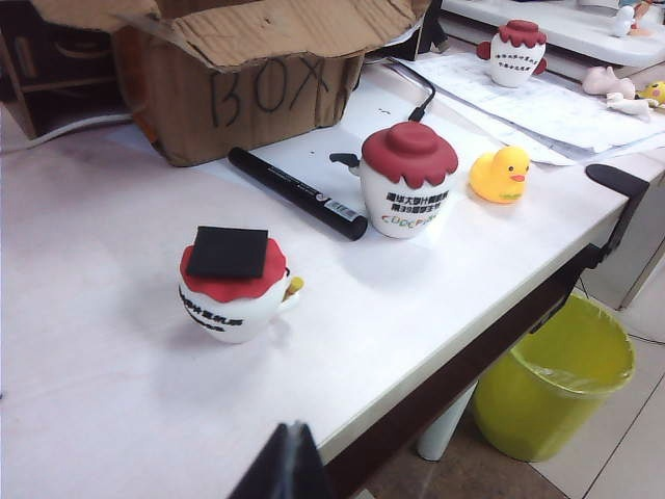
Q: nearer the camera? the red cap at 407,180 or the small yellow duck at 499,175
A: red cap
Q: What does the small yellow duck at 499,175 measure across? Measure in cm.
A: 4.6
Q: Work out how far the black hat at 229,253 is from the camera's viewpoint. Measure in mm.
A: 226
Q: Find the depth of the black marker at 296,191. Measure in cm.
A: 34.9
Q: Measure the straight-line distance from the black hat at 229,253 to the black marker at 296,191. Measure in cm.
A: 13.3
